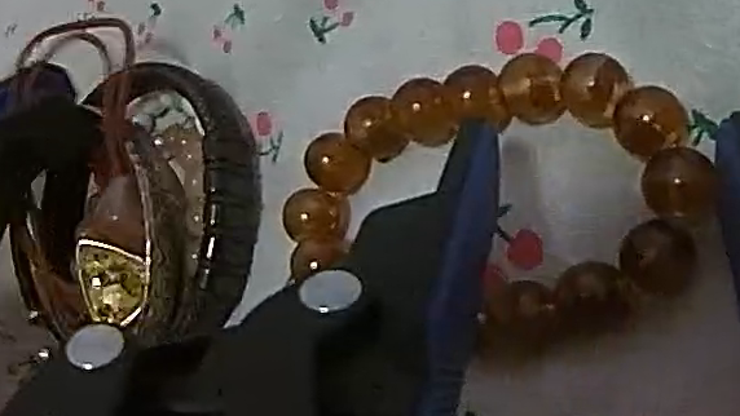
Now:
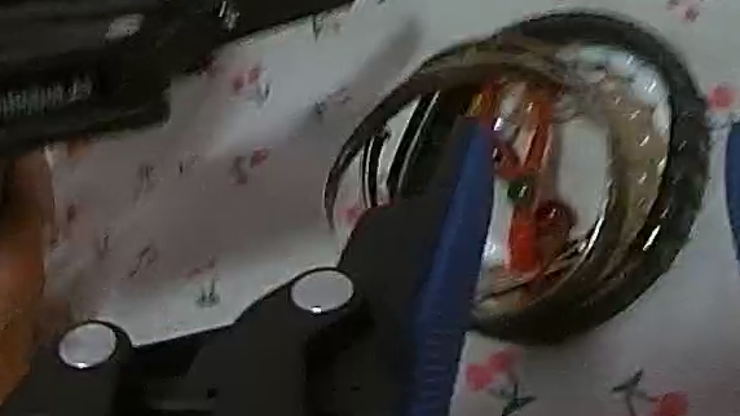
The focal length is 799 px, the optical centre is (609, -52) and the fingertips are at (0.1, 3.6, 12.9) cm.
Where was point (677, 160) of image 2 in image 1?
[211, 201]
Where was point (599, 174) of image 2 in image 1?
[153, 224]
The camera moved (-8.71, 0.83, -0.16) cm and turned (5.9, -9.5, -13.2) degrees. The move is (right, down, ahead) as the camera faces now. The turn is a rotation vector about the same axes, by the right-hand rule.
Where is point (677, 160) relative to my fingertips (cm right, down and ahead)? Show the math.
Same point in image 1: (211, 201)
Lens distortion: too large to triangulate
Estimated depth ≈ 16.2 cm
Right of the camera = (x - centre x) · depth / focal length = (677 - 609) · 16.2 / 799 = 1.4 cm
Down from the camera = (y - centre y) · depth / focal length = (160 - (-52)) · 16.2 / 799 = 4.3 cm
From the fingertips = (right, down, depth) - fingertips = (1.4, 4.3, 16.2) - (0.1, 3.6, 12.9) = (1.3, 0.7, 3.3) cm
Is that point where the fingertips would close? no
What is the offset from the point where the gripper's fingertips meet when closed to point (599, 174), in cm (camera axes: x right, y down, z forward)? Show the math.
Same point in image 1: (153, 224)
Lens distortion: too large to triangulate
Estimated depth ≈ 17.4 cm
Right of the camera ≈ -0.2 cm
Down from the camera ≈ 5.1 cm
From the fingertips = (right, down, depth) - fingertips = (-0.2, 5.1, 17.4) - (0.1, 3.6, 12.9) = (-0.3, 1.5, 4.5) cm
Is that point where the fingertips would close? no
